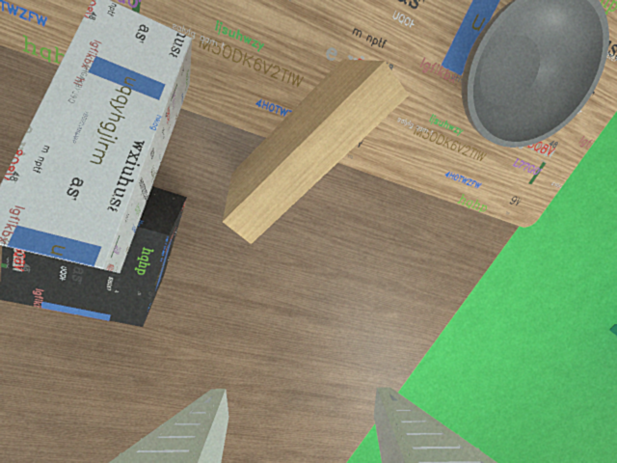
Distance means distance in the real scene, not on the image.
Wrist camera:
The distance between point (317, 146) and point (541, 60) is 20.4 cm.
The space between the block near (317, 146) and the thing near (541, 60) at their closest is 6.4 cm.
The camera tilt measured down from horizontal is 61 deg.
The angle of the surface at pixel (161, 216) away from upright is 0 deg.
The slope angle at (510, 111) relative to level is 30 deg.
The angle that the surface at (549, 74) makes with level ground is 31 deg.
